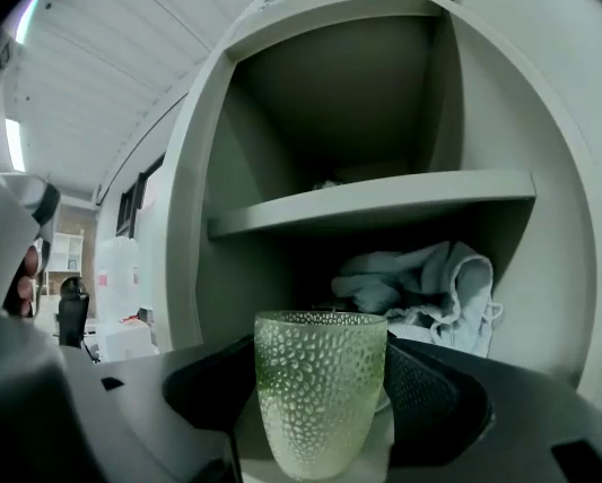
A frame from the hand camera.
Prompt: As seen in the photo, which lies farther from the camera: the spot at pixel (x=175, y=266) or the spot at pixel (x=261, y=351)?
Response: spot at pixel (x=175, y=266)

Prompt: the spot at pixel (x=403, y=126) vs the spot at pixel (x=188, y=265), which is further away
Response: spot at pixel (x=403, y=126)

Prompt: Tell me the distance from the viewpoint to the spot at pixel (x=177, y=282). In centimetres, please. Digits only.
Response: 10.3

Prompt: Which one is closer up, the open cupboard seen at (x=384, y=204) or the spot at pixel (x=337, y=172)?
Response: open cupboard seen at (x=384, y=204)

